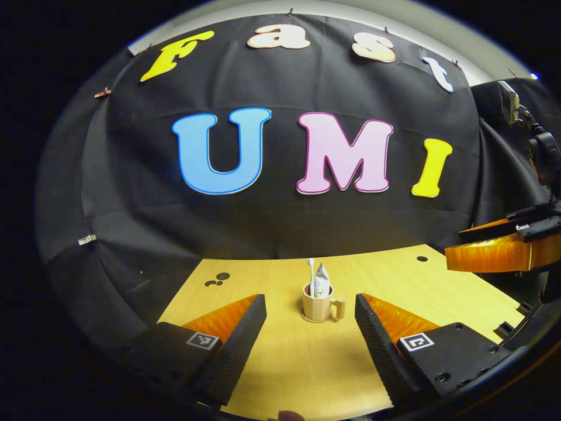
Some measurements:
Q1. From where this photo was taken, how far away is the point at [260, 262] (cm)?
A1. It's roughly 75.1 cm from the lens.

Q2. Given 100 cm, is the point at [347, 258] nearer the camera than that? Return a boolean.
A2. True

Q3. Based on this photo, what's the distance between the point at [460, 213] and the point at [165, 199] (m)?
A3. I'd say 1.433 m.

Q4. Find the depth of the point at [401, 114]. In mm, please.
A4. Around 531 mm.

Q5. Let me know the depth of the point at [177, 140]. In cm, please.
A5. I'd estimate 54.6 cm.

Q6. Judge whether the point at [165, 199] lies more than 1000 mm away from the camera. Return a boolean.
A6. False

